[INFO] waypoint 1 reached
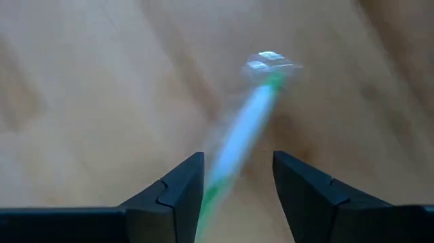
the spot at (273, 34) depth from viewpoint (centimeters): 11.9
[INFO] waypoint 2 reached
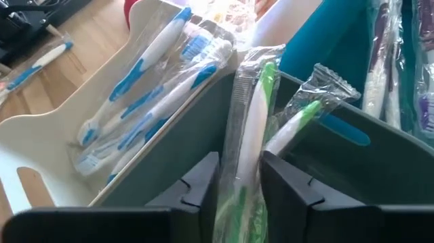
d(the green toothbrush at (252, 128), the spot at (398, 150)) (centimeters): 7.2
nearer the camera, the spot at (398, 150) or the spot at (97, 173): spot at (398, 150)
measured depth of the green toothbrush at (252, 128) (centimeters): 12.0
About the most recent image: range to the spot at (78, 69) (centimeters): 33.1
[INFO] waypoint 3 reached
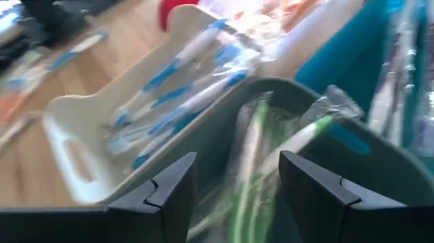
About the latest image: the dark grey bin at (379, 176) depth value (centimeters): 14.1
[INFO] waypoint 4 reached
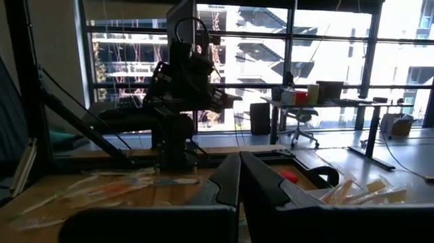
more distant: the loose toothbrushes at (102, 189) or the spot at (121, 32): spot at (121, 32)
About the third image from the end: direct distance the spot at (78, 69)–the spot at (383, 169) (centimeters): 38.7
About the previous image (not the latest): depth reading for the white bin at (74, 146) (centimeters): 21.9
